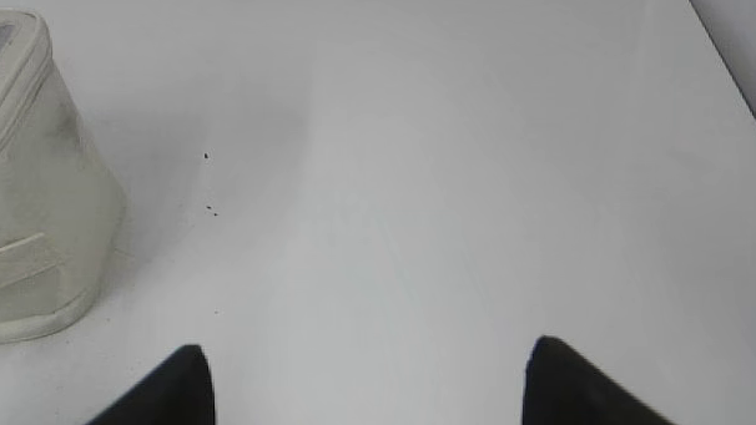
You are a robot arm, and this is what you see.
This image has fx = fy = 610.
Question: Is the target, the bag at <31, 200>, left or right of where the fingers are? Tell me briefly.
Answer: From what I can see, left.

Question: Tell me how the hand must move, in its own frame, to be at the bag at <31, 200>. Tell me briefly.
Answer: You'd move 187 mm left, 38 mm down and 238 mm forward.

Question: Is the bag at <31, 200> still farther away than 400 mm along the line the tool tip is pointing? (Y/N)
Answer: N

